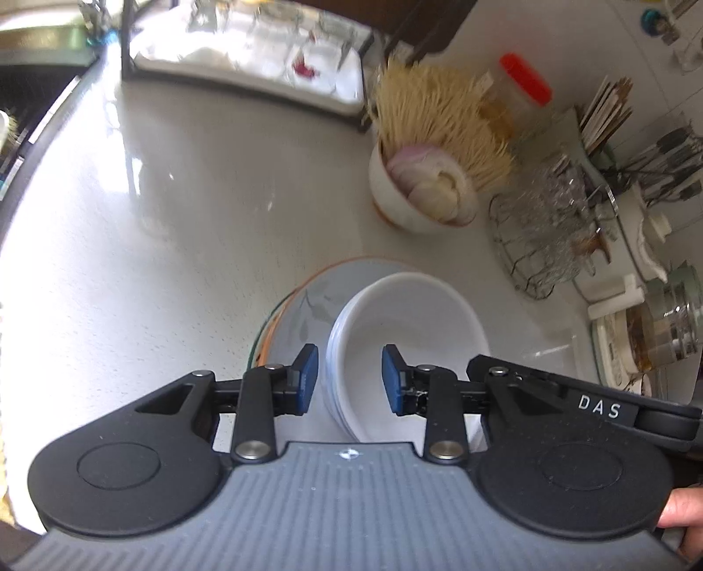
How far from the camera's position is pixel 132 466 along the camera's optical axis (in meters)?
0.046

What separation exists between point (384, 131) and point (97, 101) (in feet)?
0.960

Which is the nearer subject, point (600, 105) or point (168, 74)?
point (168, 74)

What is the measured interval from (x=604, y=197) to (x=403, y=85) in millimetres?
474

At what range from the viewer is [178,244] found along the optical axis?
0.224 metres

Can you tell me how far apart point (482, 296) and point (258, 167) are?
280 mm

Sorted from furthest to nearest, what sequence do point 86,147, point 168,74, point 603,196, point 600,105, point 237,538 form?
point 603,196 > point 600,105 > point 168,74 > point 86,147 > point 237,538

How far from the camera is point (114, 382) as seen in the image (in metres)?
0.171

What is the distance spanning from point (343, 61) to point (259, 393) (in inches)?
14.47

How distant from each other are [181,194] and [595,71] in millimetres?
616

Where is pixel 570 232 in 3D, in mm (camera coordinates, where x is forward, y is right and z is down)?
(331, 263, -53)

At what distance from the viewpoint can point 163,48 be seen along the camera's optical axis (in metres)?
0.256

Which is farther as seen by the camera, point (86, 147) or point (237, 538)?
point (86, 147)

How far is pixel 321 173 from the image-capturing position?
315 mm

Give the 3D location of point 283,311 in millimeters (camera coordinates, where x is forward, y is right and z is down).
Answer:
(193, -41, 21)

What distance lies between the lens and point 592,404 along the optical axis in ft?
0.371

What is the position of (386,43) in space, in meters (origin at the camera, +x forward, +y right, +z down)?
(0.320, 0.041, -0.277)

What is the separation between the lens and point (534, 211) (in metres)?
0.342

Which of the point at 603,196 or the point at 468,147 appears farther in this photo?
the point at 603,196

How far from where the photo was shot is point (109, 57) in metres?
0.238

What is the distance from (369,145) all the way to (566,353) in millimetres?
419

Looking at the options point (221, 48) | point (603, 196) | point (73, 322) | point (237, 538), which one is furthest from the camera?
point (603, 196)

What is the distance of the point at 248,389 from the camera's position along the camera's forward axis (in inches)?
3.41
